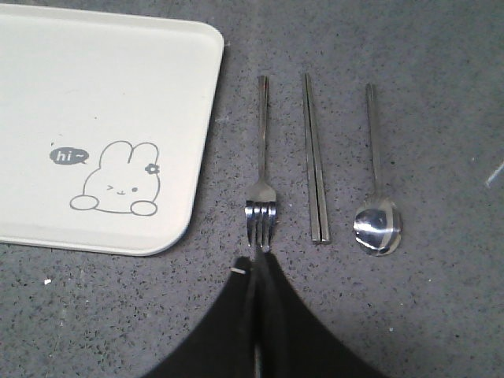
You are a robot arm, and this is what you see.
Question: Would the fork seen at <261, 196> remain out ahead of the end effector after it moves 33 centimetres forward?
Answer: No

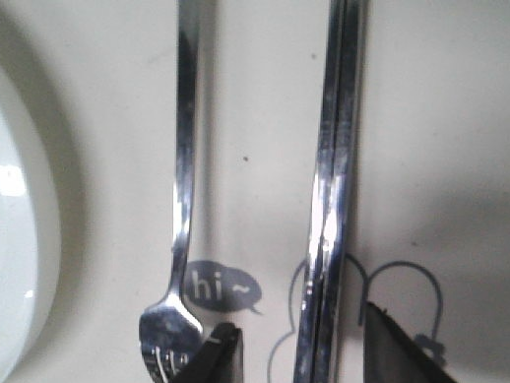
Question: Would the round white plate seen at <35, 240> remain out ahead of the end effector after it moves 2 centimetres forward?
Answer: Yes

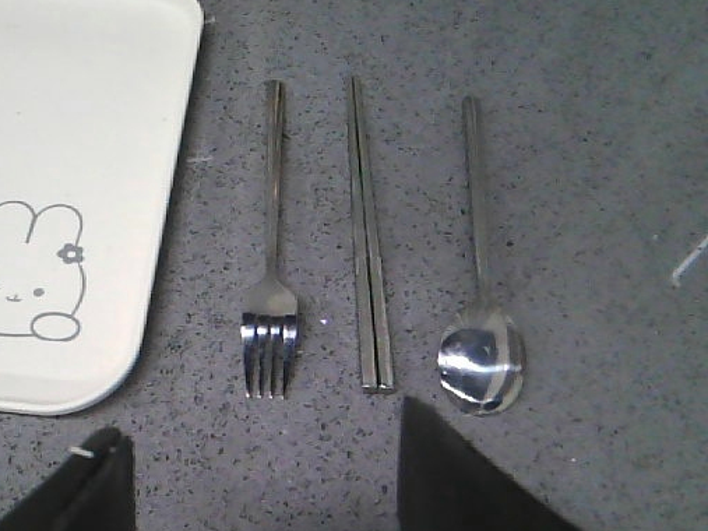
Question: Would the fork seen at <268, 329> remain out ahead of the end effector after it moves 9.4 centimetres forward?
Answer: Yes

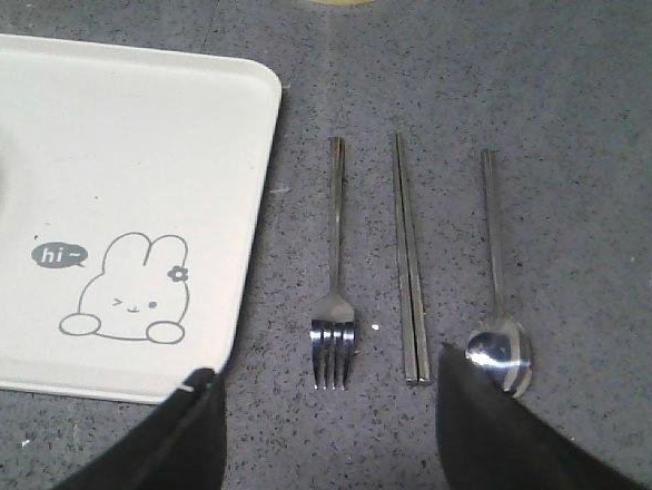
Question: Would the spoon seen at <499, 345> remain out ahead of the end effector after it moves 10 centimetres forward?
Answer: Yes

